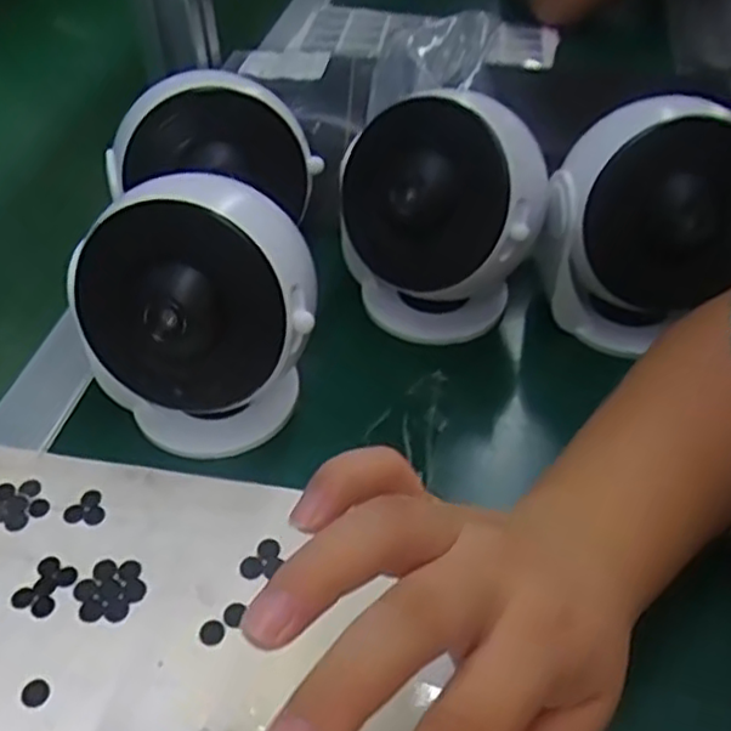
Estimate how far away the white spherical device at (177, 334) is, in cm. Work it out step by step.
Edge pixels: (191, 173), (191, 459)
Real span ~ 13.4 cm
Span in the image = 459 - 173 = 286 px
Focal length ~ 770 px
Distance = focal length * real span / span in the image = 770 * 13.4 / 286 = 36.1 cm
